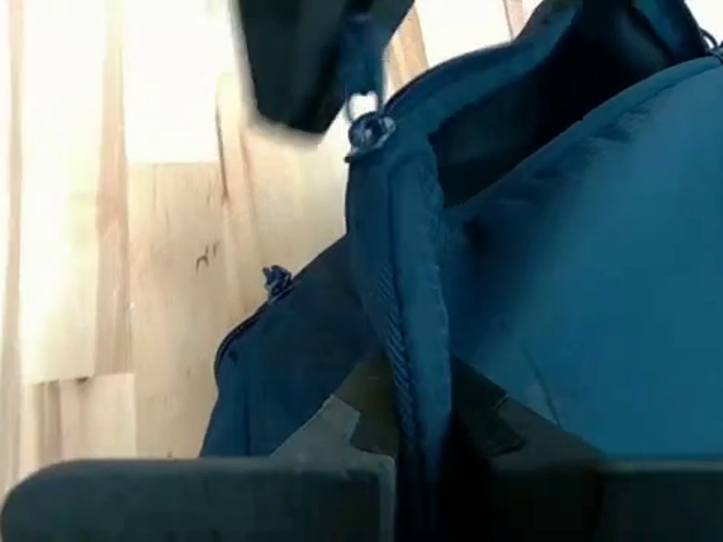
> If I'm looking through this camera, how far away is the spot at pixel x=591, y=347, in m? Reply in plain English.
From the lens, the spot at pixel x=591, y=347 is about 0.146 m away.
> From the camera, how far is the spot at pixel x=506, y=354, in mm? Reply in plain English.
The spot at pixel x=506, y=354 sits 138 mm from the camera.
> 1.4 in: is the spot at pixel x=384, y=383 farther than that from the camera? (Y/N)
Y
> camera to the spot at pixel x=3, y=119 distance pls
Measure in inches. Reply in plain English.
The spot at pixel x=3, y=119 lies at roughly 9.0 in from the camera.
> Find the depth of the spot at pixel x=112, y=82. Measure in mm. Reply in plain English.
The spot at pixel x=112, y=82 lies at roughly 249 mm from the camera.
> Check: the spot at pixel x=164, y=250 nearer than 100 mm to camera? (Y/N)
N
